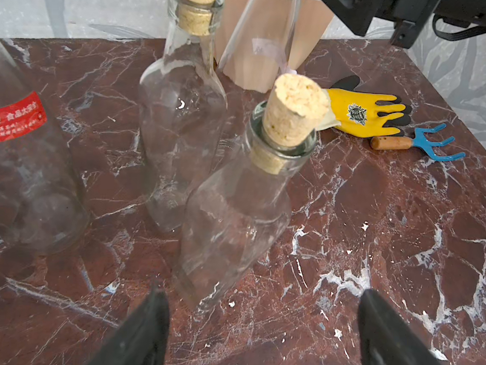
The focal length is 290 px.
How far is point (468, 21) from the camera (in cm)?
18.7
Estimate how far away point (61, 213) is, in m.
0.26
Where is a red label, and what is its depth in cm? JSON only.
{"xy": [26, 111], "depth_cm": 17.2}
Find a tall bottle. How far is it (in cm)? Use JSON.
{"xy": [182, 97], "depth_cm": 18.7}
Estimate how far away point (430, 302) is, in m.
0.39
